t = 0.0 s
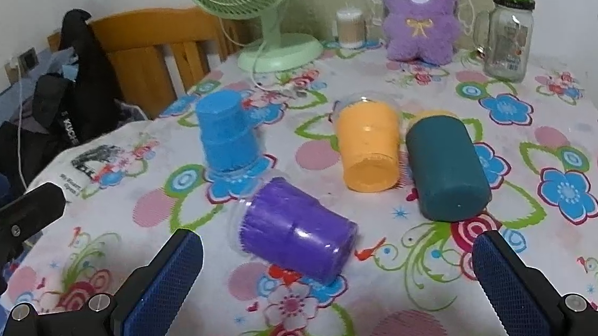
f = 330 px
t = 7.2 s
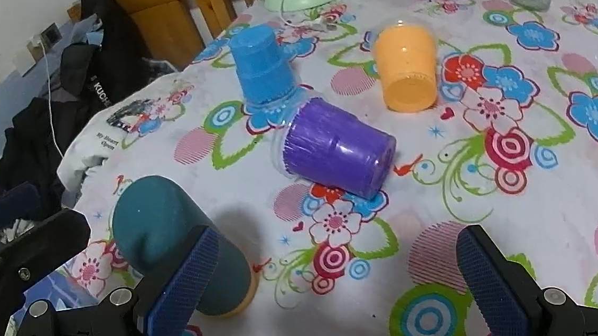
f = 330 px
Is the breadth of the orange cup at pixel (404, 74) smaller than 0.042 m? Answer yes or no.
No.
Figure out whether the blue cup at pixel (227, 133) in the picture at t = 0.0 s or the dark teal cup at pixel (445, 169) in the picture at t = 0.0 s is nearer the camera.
The dark teal cup.
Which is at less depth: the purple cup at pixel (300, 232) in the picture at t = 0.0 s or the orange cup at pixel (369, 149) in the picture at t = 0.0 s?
The purple cup.
